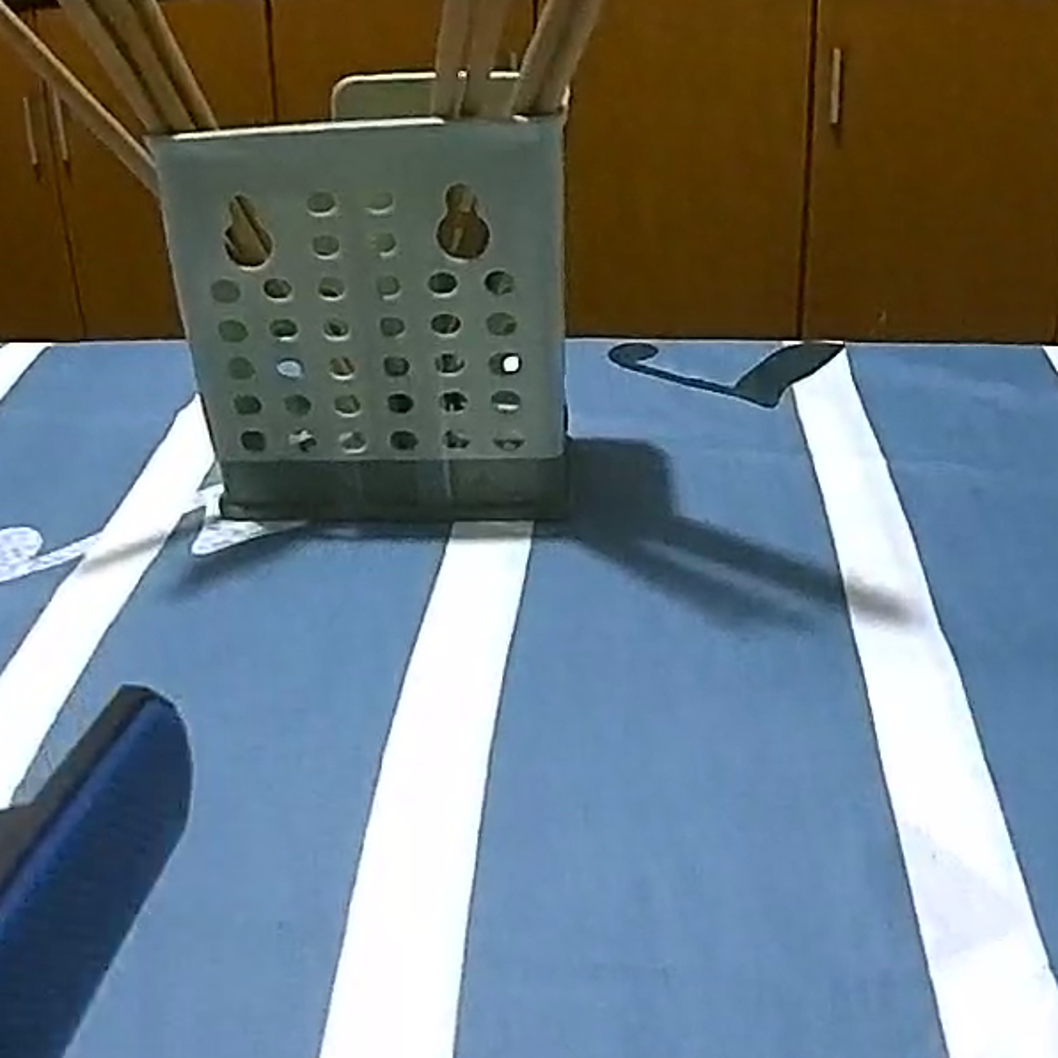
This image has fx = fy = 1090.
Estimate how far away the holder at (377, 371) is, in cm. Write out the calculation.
Actual size ≈ 15.7 cm
Edges: (355, 76), (363, 516)
Size in pixels = √((363 - 355)² + (516 - 76)²) = 440 px
Depth = focal length × actual size / size in pixels = 1090 × 15.7 / 440 = 38.9 cm
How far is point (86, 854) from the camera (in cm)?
8.3
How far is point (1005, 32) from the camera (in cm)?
143.7
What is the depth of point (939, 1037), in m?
0.200
